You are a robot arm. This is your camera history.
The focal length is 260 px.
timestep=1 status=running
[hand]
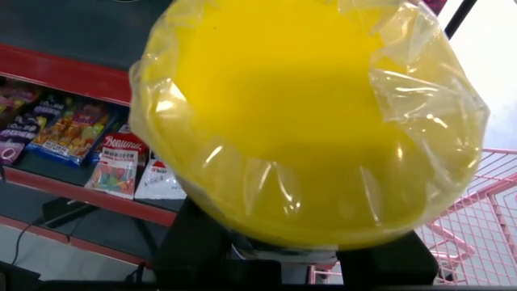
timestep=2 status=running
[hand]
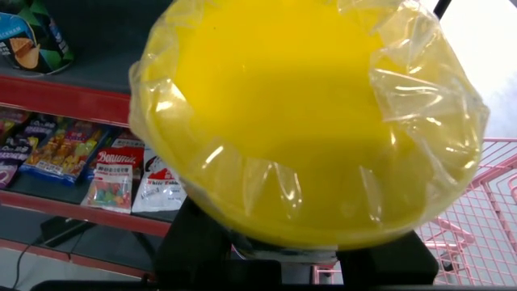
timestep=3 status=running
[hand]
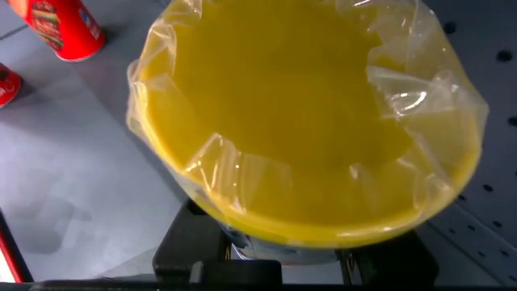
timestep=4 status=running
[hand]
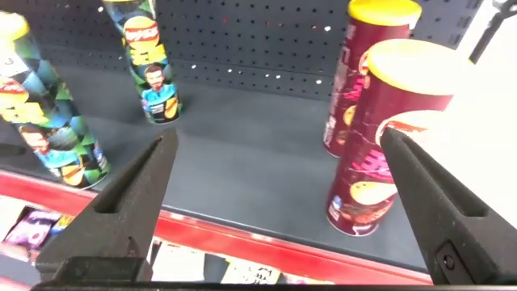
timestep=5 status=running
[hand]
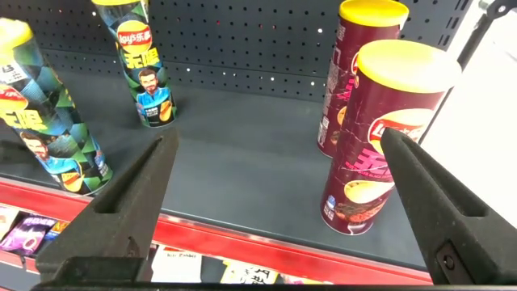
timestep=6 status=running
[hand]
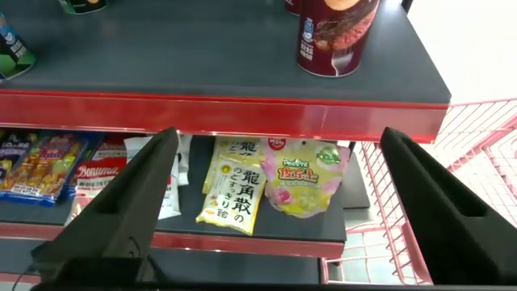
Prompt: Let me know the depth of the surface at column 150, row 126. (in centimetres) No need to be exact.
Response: 27 cm

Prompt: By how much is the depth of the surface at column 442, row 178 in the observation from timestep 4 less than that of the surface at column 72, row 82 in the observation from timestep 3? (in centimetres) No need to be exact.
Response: 24 cm

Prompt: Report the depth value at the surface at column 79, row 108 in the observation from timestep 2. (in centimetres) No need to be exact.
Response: 32 cm

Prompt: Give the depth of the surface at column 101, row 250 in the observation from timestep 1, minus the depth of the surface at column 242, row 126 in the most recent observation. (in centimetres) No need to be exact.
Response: 70 cm

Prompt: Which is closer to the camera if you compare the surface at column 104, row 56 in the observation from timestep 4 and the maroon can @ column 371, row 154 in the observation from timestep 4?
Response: the maroon can @ column 371, row 154 in the observation from timestep 4

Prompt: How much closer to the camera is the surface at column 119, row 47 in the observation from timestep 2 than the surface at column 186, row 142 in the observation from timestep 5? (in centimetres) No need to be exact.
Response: 7 cm

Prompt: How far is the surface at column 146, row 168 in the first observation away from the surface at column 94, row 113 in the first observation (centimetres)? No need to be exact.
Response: 25 cm

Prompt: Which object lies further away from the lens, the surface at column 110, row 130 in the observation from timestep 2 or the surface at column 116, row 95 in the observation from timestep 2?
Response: the surface at column 110, row 130 in the observation from timestep 2

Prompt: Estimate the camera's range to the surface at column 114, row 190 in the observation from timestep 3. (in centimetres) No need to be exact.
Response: 26 cm

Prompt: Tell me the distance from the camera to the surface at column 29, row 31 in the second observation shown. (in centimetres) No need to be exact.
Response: 28 cm

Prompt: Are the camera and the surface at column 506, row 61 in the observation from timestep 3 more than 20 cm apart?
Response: nope

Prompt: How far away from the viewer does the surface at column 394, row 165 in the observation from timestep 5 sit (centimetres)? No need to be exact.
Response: 12 cm

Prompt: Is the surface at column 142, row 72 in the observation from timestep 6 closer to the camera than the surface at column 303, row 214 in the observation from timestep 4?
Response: yep

